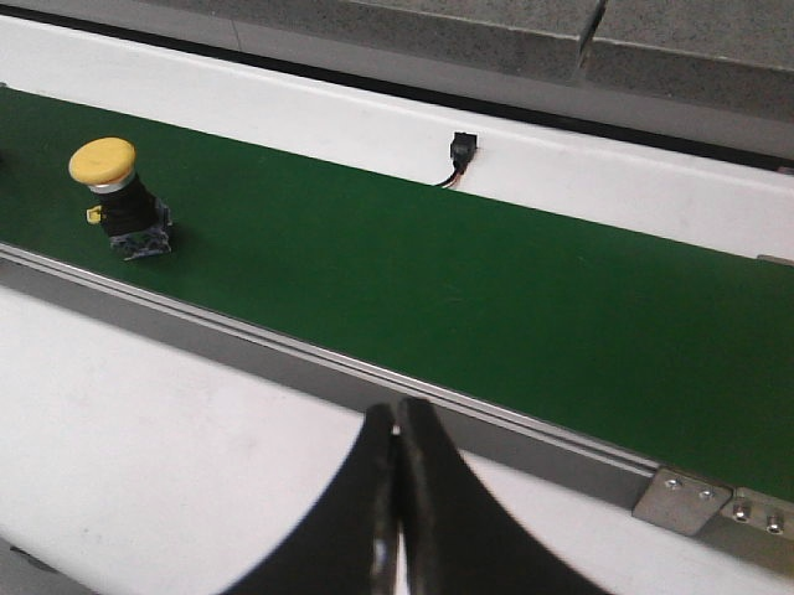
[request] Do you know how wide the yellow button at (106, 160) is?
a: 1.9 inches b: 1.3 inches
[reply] b
